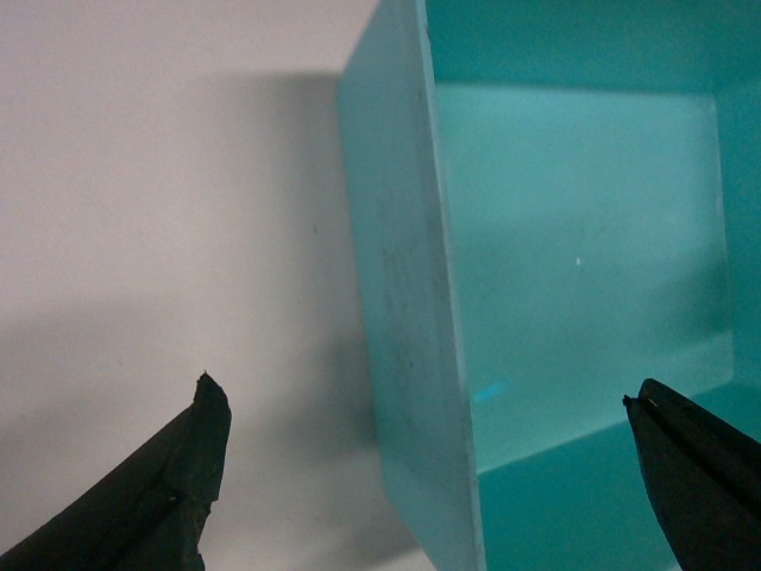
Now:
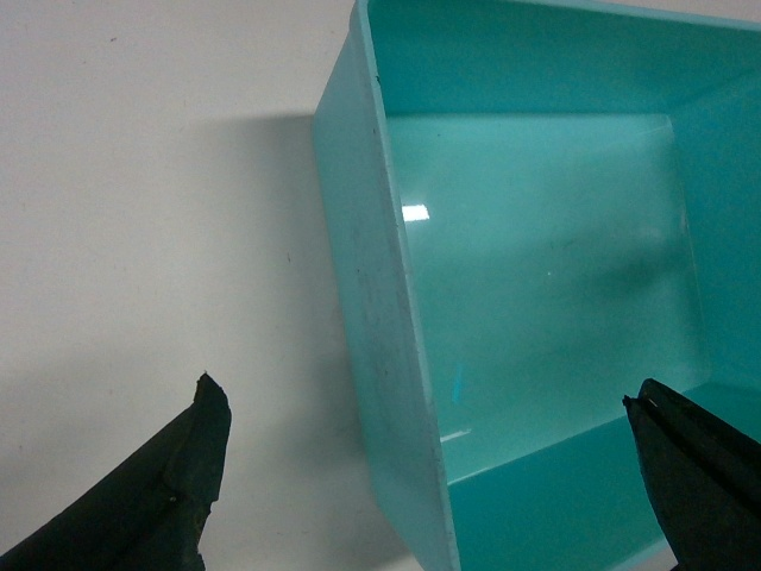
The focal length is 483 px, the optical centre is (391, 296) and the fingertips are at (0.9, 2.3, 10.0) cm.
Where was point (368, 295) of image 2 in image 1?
[394, 278]
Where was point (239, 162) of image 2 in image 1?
[255, 122]
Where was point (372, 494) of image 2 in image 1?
[383, 485]
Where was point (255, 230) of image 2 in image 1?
[270, 197]
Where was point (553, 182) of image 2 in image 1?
[590, 164]
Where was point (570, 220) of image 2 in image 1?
[605, 206]
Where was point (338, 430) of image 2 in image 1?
[349, 419]
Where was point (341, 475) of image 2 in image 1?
[351, 465]
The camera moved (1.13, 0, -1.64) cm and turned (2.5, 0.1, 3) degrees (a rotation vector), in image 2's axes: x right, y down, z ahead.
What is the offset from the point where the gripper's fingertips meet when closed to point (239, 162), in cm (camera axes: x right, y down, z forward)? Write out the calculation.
Same point in image 1: (255, 122)
Lens distortion: small
Without the rotation = (255, 122) rotated by (-2.5, -0.1, -3) degrees = (248, 153)
Shift in x = 248 - 239 = 9 px, too small to triangulate
Estimated depth ≈ 23.2 cm
Right of the camera = (x - centre x) * depth / focal length = (239 - 391) * 23.2 / 483 = -7.3 cm
Down from the camera = (y - centre y) * depth / focal length = (162 - 296) * 23.2 / 483 = -6.4 cm
Offset = (right, down, depth) - fingertips = (-7.3, -6.4, 23.2) - (0.9, 2.3, 10.0) = (-8.2, -8.7, 13.2) cm
Would closing now pinch that exact spot? no
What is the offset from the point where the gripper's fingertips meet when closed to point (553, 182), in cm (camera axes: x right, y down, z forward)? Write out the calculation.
Same point in image 1: (590, 164)
Lens distortion: small
Without the rotation = (590, 164) rotated by (-2.5, -0.1, -3) degrees = (580, 176)
Shift in x = 580 - 553 = 27 px
Pixels from centre = 580 - 391 = 189 px
Depth = (focal length * move right - pixels from centre * move ahead) / shift = (483 * 1.13 - 189 * (-1.64)) / 27 = (545.79 - (-309.96)) / 27 = 855.75 / 27 = 31.7 cm
Right of the camera = (x - centre x) * depth / focal length = (553 - 391) * 31.7 / 483 = 10.6 cm
Down from the camera = (y - centre y) * depth / focal length = (182 - 296) * 31.7 / 483 = -7.5 cm
Offset = (right, down, depth) - fingertips = (10.6, -7.5, 31.7) - (0.9, 2.3, 10.0) = (9.7, -9.8, 21.7) cm
Would closing now pinch that exact spot? no
